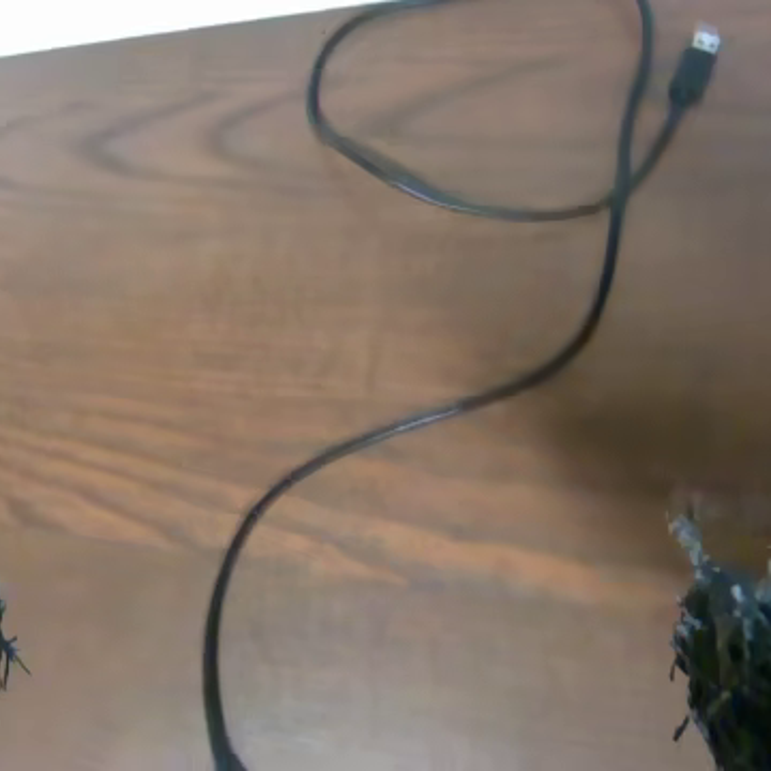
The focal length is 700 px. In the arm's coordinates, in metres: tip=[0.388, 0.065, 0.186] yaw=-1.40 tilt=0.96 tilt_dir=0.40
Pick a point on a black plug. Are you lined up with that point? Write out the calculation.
Black plug: at (699, 56)
Going straight down, the gripper lands at: (473, 711)
Gap right in the image ≈ 0.139 m
Gap up in the image ≈ 0.290 m
Image right, in the arm's axes = (cos(yaw), sin(yaw)) = (cos(-1.40), sin(-1.40)) = (0.170, -0.985)
Image up, in the arm's axes = (-sin(yaw), cos(yaw)) = (0.985, 0.170)
Move = gap right * image right + gap up * image up = 0.139 * (0.170, -0.985) + 0.290 * (0.985, 0.170) = (0.309, -0.088) m
Target = tip + move = (0.388, 0.065) + (0.309, -0.088) = (0.697, -0.023) m
Length of the move = sqrt(0.309^2 + (-0.088)^2) = 0.321 m
Lined up (within 0.02 m)? 0.321 >= 0.02, so no
